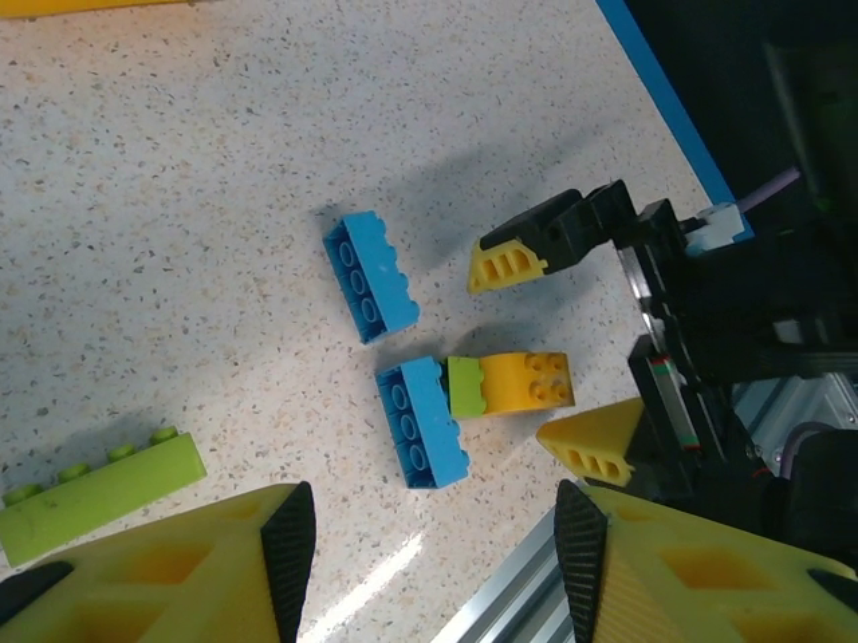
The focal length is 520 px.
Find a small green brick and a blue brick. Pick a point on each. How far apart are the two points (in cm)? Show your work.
Small green brick: pixel (465, 386), depth ≈ 27.3 cm
Blue brick: pixel (422, 422), depth ≈ 25.5 cm
Offset across the image ≈ 2.7 cm
Depth offset = 27.3 - 25.5 = 1.8 cm
Straight-line distance = √(offset across the image² + depth offset²) = √(2.7² + 1.8²) = 3.2 cm
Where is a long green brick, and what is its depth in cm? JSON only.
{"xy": [97, 488], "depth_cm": 18.3}
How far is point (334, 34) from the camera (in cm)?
33.1
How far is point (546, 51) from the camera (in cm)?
44.0
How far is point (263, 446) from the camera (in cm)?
24.5
